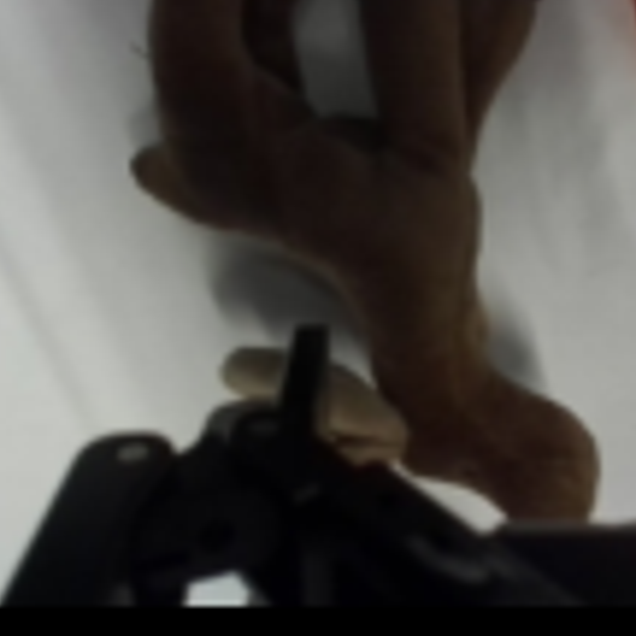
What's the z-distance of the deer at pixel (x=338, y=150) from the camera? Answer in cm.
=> About 19.7 centimeters
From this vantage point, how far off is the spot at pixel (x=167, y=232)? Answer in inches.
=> About 10.4 inches
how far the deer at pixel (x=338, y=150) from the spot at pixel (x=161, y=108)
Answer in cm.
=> About 5.4 centimeters
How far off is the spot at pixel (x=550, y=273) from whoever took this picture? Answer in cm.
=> About 26.8 centimeters
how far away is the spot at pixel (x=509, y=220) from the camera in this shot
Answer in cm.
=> About 25.9 centimeters
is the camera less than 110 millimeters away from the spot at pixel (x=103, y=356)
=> No
